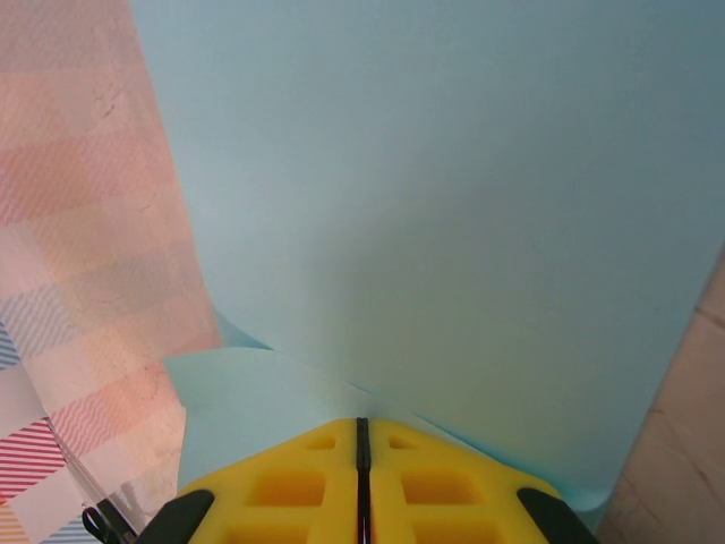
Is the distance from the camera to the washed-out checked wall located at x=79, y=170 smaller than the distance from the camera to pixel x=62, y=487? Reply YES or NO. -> YES
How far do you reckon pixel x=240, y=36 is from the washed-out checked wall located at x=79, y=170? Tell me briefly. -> About 4.3 inches apart.
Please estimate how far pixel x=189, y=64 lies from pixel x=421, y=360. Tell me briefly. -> Around 2.9 inches.
